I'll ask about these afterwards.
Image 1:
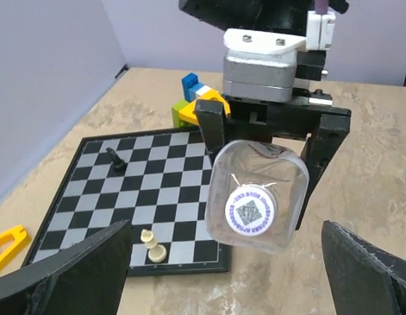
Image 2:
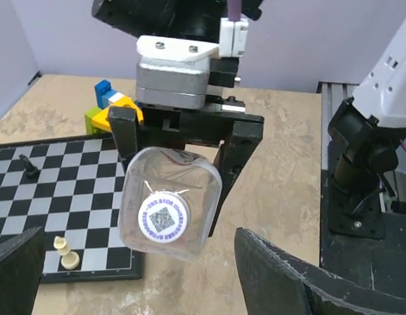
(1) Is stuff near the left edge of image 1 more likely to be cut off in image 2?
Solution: yes
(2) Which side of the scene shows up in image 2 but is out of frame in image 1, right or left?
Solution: right
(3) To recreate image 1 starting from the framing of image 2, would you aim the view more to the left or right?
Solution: left
